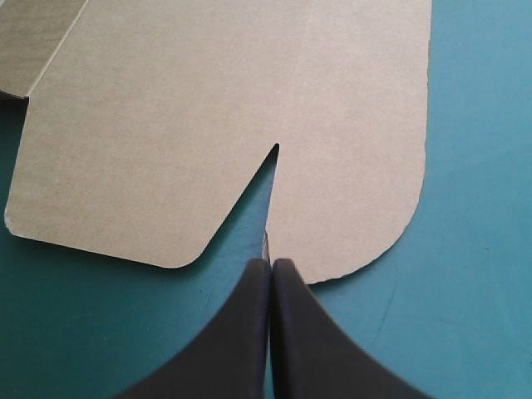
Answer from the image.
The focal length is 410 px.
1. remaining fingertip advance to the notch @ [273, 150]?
Approx. 17 cm.
